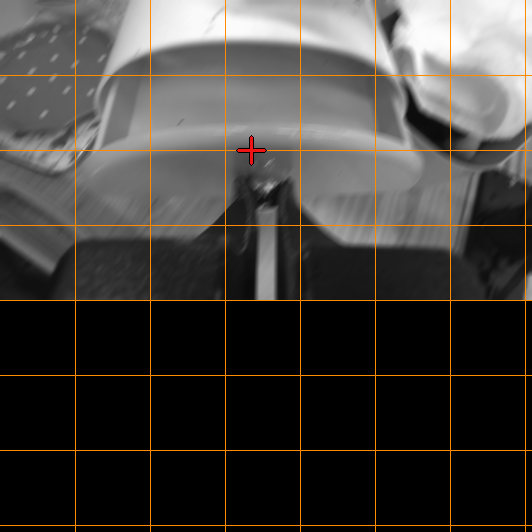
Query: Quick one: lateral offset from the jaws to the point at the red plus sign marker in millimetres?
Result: left by 7 millimetres
